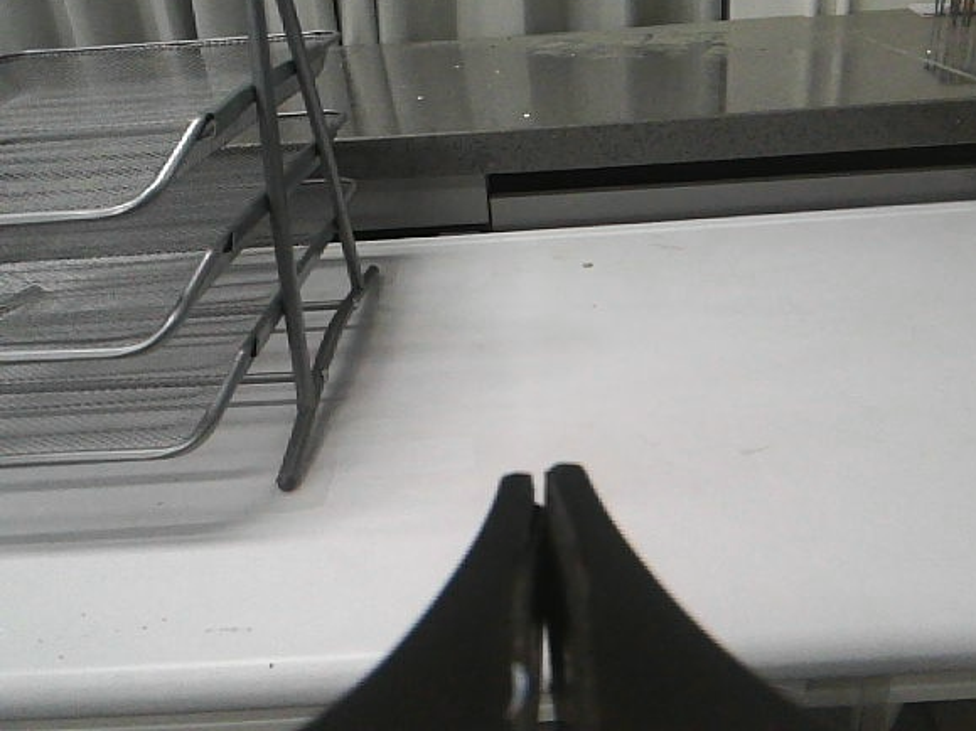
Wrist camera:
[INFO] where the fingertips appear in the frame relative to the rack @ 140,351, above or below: below
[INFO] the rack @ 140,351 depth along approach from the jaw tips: 23.7 cm
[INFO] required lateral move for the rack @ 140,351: left
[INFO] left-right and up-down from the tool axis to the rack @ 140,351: 17.7 cm to the left, then 7.6 cm down
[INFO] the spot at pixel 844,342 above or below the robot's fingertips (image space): above
